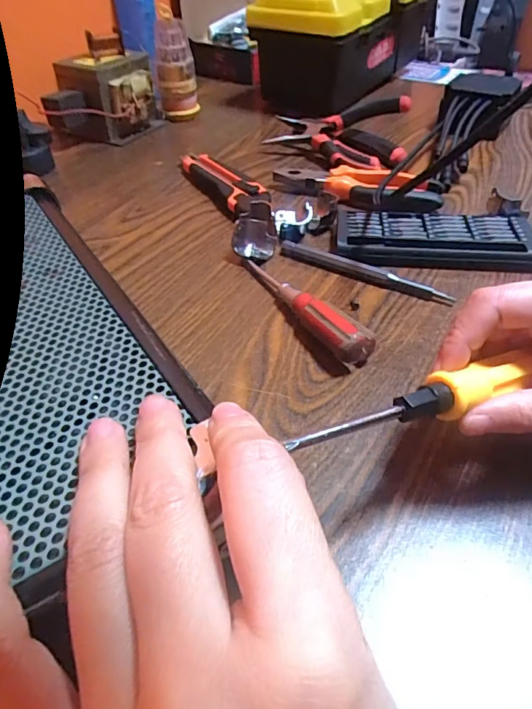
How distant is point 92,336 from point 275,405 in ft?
0.42

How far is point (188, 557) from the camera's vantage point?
9.5cm

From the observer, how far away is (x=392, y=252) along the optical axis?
1.222ft

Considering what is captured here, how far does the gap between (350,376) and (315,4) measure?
0.48 metres

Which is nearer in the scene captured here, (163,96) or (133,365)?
(133,365)

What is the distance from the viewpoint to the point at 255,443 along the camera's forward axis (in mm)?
103

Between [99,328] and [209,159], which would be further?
[209,159]

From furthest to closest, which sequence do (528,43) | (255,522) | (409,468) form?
(528,43) > (409,468) > (255,522)

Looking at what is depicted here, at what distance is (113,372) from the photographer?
16.1cm

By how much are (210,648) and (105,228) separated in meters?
0.40

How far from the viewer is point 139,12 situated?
23.61 inches

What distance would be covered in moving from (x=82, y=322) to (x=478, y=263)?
0.30 m

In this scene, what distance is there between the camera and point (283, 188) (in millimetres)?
473

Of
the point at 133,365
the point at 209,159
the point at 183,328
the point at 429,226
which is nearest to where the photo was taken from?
the point at 133,365

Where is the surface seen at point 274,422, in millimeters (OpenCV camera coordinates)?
(5, 38, 267)

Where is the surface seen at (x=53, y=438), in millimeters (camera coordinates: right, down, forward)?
(-64, 25, 143)

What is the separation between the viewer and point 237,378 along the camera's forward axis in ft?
0.96

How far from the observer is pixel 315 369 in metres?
0.30

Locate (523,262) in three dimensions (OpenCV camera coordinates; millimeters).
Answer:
(197, -70, 364)

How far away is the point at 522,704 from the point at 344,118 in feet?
1.69

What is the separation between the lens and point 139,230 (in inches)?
16.48

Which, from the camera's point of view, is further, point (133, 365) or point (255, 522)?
point (133, 365)

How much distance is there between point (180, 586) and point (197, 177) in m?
0.45
